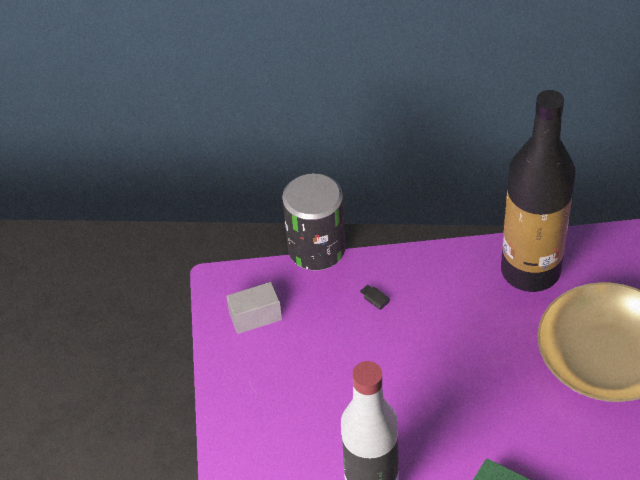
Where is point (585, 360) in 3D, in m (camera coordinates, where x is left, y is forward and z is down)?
(-0.316, 1.644, 0.144)

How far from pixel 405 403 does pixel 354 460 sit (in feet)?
0.582

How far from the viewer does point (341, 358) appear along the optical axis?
166.8cm

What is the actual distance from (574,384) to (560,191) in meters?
0.228

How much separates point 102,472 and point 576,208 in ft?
3.193

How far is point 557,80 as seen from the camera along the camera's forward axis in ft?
6.572

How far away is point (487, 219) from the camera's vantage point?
2.257 metres

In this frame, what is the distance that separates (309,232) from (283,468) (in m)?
0.294

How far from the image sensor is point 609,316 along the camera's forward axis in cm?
167.7

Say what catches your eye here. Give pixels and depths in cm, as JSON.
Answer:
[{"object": "plug", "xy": [375, 297], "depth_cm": 171.1}]

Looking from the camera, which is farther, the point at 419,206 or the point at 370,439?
the point at 419,206

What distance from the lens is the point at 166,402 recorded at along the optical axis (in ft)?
5.385

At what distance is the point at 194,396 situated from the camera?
1645 millimetres

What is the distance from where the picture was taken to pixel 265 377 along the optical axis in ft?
5.433

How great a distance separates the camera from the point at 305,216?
167.0 centimetres

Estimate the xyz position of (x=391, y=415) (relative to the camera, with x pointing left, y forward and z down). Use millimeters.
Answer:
(-74, 1433, 182)

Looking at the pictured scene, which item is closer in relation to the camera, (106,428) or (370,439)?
(370,439)

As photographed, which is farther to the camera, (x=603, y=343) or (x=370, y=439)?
(x=603, y=343)
